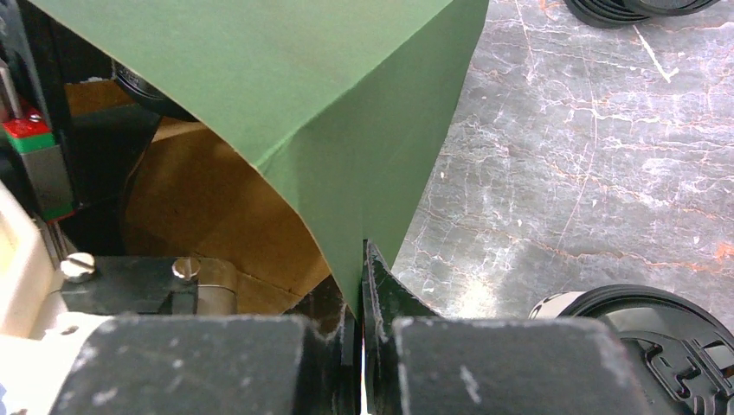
From the camera's viewpoint, the closer of pixel x=605, y=118 and pixel x=111, y=211 is pixel x=111, y=211.
The depth of pixel x=622, y=111 is 29 centimeters.
Relative to the camera, pixel x=265, y=381 sits at a depth of 3 centimeters.
Between pixel x=535, y=27 and pixel x=285, y=264, the one lying at greater depth is pixel x=535, y=27.
Straight-line distance, pixel x=622, y=111 to pixel x=265, y=381: 35 centimeters.
As the crow flies, pixel x=535, y=27 to pixel x=285, y=264 is 29 centimeters.
The z-distance from the camera to pixel x=525, y=253 is 30 centimeters.
